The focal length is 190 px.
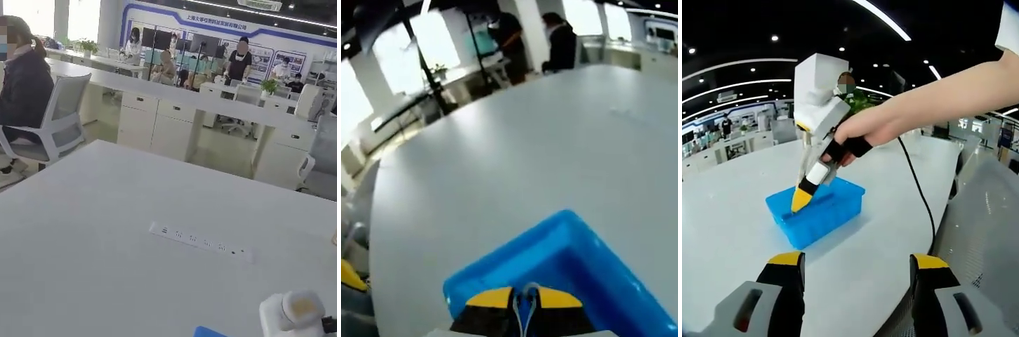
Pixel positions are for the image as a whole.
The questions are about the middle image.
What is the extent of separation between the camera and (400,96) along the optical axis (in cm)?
292.5

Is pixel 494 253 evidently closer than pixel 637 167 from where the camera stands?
Yes

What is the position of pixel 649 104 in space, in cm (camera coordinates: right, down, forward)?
(36.1, -18.7, 37.0)

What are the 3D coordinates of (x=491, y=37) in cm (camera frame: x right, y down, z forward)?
(-19.0, -122.0, 139.5)

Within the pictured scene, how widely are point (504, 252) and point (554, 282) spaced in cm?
6.0

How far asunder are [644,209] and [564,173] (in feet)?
0.39

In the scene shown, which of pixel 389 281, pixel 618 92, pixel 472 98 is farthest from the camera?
pixel 472 98

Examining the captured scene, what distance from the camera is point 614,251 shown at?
0.15 metres

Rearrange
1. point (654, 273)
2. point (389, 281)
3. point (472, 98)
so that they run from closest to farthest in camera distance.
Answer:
point (654, 273) < point (389, 281) < point (472, 98)

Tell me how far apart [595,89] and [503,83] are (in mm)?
1766

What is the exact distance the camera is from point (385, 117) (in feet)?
2.03

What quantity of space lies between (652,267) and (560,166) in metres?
0.18

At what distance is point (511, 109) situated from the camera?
1.607ft

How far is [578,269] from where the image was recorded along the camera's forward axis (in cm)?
14.4

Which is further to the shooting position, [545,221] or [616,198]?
[616,198]

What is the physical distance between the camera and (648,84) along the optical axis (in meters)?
0.50

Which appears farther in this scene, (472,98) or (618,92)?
(472,98)

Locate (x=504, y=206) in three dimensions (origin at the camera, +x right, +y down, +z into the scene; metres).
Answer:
(-0.007, 0.048, 0.236)

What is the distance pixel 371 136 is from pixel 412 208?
3.78 meters

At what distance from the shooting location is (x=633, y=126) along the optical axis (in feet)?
1.00

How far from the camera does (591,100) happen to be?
435 millimetres

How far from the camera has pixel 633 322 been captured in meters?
0.09

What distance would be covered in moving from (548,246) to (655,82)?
0.80m
